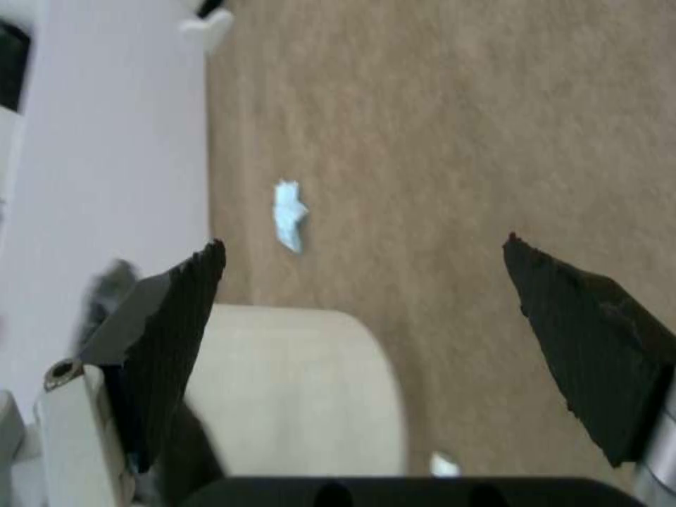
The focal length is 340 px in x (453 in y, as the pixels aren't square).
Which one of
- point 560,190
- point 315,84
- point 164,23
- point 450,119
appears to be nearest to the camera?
point 560,190

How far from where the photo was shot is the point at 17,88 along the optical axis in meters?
1.212

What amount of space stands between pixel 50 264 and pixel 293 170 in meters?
0.487

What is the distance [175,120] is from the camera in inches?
37.95

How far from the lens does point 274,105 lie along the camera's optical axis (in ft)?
2.798

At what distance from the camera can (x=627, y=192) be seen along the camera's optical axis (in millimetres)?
384

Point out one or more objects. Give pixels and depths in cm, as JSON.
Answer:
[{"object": "white partition board", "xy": [106, 162], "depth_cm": 78.1}, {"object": "crumpled light-blue tissue", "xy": [288, 215], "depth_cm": 72.5}]

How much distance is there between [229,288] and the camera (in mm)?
858

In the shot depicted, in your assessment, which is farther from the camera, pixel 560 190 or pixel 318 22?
pixel 318 22

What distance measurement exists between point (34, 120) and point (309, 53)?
583 millimetres

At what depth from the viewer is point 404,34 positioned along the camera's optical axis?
2.050ft

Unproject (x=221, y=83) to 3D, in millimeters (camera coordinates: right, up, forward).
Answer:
(-363, 395, 1059)

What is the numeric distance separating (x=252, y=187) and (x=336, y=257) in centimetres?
32.9

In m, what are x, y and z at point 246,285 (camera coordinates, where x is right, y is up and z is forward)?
(-0.217, -0.058, 0.810)

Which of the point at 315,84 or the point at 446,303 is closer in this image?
the point at 446,303

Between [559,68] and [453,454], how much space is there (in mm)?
411

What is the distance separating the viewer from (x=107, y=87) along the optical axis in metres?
0.841

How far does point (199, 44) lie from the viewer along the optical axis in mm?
1130
